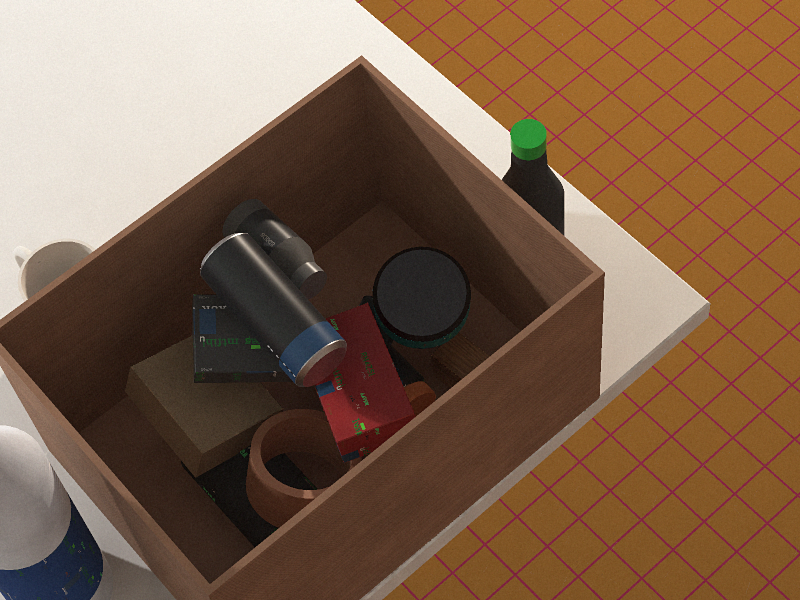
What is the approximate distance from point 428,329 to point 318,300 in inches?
7.03

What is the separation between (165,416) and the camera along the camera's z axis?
1500mm

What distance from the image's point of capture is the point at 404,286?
5.077 ft

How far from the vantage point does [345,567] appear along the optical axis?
57.57 inches

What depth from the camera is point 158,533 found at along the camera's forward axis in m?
1.340

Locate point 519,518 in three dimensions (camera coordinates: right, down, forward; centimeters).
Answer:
(15.2, 27.8, 228.7)

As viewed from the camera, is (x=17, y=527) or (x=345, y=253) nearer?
(x=17, y=527)

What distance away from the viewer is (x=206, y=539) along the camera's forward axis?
1.570m

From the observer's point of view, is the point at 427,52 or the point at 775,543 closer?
the point at 775,543

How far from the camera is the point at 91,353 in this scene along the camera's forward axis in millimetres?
1558

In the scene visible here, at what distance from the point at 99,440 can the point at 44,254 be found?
0.176 meters

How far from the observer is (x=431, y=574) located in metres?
2.259

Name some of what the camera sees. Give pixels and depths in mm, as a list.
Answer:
- box [197, 408]: 1502 mm
- bottle [278, 244]: 1497 mm

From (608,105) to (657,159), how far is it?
0.116 m

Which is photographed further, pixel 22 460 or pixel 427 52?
pixel 427 52

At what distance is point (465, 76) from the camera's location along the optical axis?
2.642 m

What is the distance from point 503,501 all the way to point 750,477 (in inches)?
12.44

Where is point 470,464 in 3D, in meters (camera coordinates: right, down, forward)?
(0.059, 0.137, 1.502)
